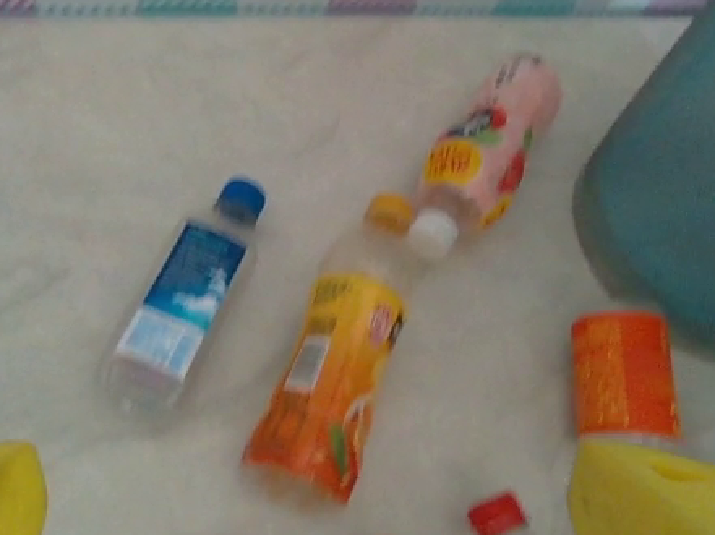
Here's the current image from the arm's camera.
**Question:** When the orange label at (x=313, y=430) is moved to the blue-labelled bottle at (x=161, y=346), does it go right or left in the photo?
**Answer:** left

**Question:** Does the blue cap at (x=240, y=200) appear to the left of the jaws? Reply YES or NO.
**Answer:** YES

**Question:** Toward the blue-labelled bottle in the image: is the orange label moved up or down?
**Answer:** up

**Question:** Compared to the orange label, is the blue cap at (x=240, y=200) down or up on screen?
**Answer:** up

